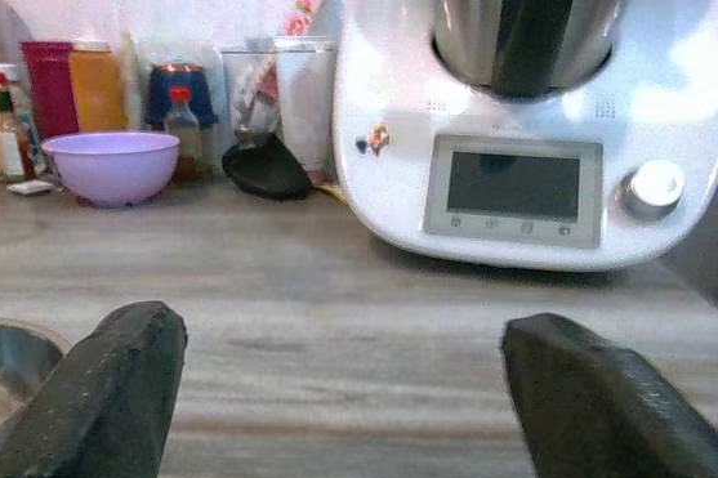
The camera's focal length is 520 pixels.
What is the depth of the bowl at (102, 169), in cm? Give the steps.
Real size ≈ 11.7 cm
Edge pixels: (58, 169), (174, 169)
Size in the image = 174 - 58 = 116 px
Depth = focal length × real size / size in the image = 520 × 11.7 / 116 = 52.4 cm
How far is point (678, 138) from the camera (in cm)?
37.1
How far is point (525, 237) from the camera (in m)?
0.37
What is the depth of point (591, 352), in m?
0.08
